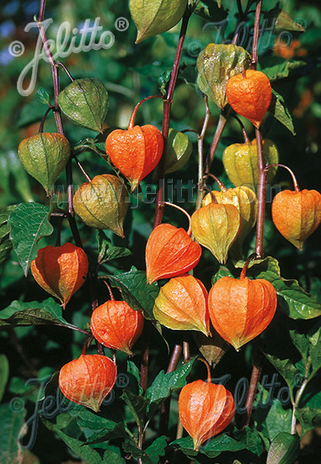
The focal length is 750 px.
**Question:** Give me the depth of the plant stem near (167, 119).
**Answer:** Approx. 58.4 centimetres.

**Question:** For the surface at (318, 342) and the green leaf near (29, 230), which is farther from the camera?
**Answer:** The surface at (318, 342).

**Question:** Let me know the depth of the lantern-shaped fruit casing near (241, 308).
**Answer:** Approx. 54.1 centimetres.

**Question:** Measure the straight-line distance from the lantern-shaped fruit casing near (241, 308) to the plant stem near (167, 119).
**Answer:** Approx. 15.8 centimetres.

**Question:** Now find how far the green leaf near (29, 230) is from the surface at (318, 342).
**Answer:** Approx. 26.7 centimetres.

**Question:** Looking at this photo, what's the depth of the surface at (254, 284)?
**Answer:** Approx. 54.7 centimetres.

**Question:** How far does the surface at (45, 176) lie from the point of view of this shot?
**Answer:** Approx. 56.4 centimetres.

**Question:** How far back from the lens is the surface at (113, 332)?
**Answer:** Approx. 56.8 centimetres.

